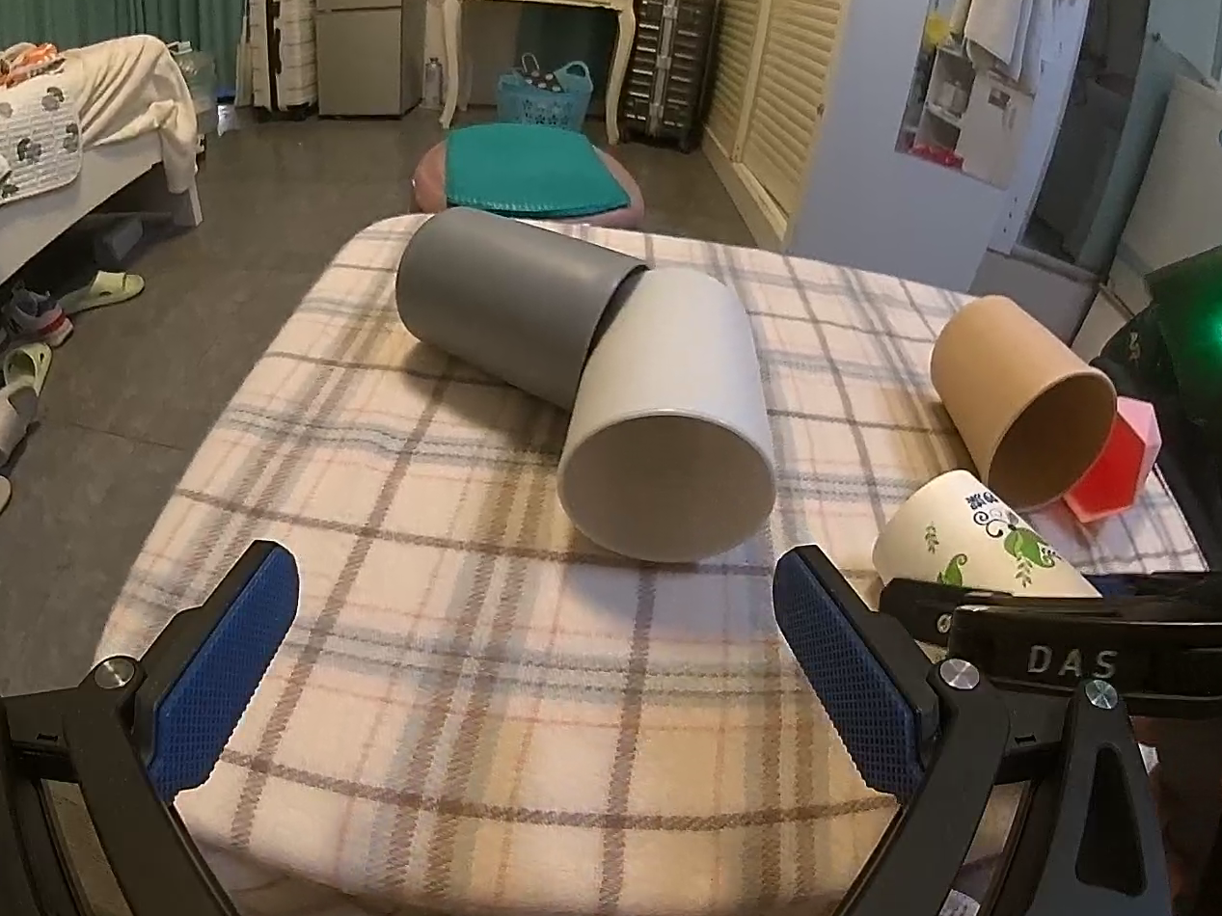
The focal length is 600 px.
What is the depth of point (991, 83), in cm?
99.0
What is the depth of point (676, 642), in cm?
17.8
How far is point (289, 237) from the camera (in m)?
1.473
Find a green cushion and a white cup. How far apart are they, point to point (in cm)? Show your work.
Green cushion: at (504, 167), depth ~ 61.8 cm
White cup: at (665, 471), depth ~ 17.6 cm
Offset across the image ~ 27.1 cm
Depth offset = 61.8 - 17.6 = 44.2 cm
Straight-line distance = sqrt(offset across the image**2 + depth offset**2) = sqrt(27.1**2 + 44.2**2) = 51.8 cm
